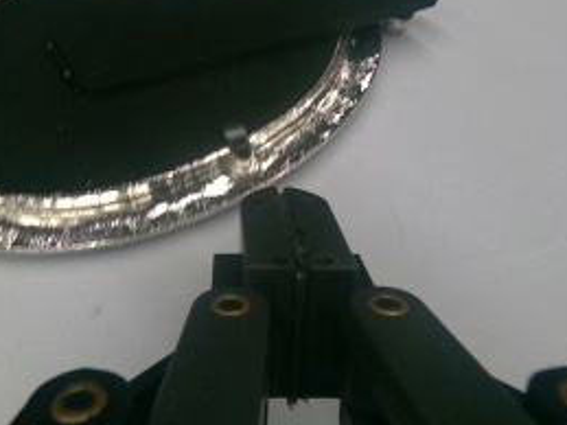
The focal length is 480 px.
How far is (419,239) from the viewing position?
0.466 ft

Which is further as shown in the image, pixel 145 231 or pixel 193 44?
pixel 193 44

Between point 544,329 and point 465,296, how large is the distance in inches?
0.84

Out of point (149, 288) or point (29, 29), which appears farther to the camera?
point (29, 29)

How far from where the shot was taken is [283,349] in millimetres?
77

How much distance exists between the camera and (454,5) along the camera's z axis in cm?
20.2

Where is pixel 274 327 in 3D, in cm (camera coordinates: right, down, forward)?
(-0.2, 1.8, 7.6)

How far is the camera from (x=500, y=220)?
0.150 meters

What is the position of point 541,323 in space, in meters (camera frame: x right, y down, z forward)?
(0.069, 0.029, 0.134)

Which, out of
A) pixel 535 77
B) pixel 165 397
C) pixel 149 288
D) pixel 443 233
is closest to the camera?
pixel 165 397

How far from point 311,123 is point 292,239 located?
0.071m

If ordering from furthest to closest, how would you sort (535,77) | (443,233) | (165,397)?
(535,77) → (443,233) → (165,397)

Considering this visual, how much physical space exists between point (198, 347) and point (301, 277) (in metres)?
0.021

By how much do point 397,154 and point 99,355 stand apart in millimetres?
107

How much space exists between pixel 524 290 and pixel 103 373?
0.394ft

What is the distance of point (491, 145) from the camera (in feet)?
0.540

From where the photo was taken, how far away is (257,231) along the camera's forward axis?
0.085 metres

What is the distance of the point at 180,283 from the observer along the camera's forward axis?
0.125 m

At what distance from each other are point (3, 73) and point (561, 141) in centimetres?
18.5

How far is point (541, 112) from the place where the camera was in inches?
6.93

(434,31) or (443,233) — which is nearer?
(443,233)

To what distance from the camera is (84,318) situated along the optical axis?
116 mm

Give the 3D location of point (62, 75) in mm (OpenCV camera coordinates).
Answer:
(-68, -42, 139)
